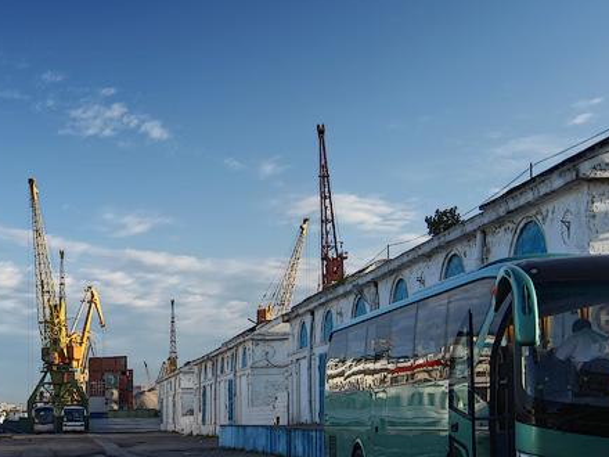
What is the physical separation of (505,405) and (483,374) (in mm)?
647

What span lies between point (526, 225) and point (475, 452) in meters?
13.2

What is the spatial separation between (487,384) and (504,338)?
25.4 inches

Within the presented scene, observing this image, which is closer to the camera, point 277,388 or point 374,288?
point 374,288

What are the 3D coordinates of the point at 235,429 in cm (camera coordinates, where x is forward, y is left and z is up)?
(4721, 313, -911)

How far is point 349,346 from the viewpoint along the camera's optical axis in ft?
63.1

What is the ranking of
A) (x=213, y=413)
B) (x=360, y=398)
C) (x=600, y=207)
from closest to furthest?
(x=360, y=398), (x=600, y=207), (x=213, y=413)

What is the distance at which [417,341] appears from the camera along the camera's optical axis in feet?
50.4

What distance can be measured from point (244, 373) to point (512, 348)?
4653 cm

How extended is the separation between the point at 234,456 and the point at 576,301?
29650 mm

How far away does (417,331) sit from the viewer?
15403 mm

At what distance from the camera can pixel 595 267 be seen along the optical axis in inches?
485

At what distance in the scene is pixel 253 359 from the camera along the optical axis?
56.3 m

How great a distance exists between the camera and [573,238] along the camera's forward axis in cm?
2309

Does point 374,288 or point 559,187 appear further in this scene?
point 374,288

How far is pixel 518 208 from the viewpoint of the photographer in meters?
25.4

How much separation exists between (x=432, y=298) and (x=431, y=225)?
46.8 m

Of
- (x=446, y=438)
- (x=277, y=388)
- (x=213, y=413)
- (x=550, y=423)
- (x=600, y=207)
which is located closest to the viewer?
(x=550, y=423)

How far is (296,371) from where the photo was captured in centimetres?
4902

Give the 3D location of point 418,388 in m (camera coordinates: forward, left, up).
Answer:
(15.14, -1.59, -2.27)

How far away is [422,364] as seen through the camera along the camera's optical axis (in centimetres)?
1500

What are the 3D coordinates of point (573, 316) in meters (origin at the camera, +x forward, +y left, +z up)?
(12.05, -2.96, -0.97)

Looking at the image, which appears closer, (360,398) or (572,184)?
(360,398)
